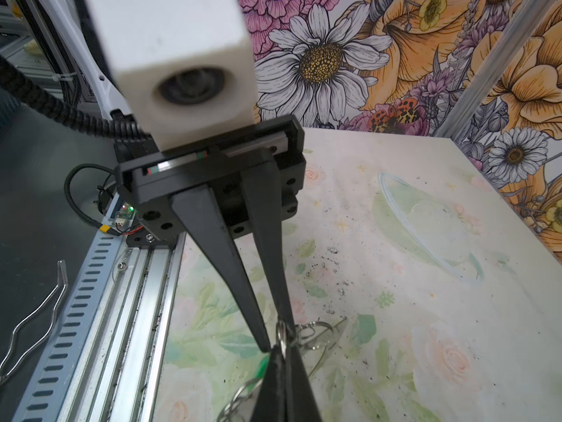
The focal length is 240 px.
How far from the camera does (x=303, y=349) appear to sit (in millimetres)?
295

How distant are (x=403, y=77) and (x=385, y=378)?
666 mm

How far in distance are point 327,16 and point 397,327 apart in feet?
2.003

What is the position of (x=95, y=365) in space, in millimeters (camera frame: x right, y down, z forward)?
(-209, 163, 263)

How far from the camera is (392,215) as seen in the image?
46.8 centimetres

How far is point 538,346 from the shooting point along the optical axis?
33.7 cm

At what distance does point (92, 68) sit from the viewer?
0.290 meters

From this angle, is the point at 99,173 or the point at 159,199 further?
the point at 99,173

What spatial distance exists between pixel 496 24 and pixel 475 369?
716 mm

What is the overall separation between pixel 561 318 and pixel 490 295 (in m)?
0.115

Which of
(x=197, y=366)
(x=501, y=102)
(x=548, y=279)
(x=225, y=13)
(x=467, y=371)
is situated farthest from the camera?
(x=501, y=102)

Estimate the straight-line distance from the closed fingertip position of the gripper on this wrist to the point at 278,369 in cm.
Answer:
2.0

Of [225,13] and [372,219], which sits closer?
[225,13]

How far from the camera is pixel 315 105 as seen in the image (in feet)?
2.232

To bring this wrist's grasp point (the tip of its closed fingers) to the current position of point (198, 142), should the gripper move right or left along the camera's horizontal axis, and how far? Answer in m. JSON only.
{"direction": "left", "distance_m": 0.045}

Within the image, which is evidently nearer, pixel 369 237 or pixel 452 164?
pixel 369 237

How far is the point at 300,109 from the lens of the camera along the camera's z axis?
0.685 meters

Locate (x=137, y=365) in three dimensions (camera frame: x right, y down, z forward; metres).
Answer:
(-0.166, 0.166, 0.267)

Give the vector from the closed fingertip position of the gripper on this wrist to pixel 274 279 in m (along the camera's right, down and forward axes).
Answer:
(-0.005, -0.024, 0.017)

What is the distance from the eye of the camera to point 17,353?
26.0 centimetres

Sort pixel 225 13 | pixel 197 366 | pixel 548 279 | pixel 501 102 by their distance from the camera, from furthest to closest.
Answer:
pixel 501 102 > pixel 548 279 > pixel 197 366 > pixel 225 13

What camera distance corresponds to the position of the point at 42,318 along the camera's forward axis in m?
0.285

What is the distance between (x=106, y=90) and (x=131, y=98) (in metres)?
0.307

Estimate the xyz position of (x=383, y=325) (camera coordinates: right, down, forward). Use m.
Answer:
(0.146, 0.152, 0.327)

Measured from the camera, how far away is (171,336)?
11.41 inches

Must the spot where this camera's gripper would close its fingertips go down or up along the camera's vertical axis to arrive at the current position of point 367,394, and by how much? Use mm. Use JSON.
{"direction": "down", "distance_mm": 151}

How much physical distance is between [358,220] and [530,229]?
44.2cm
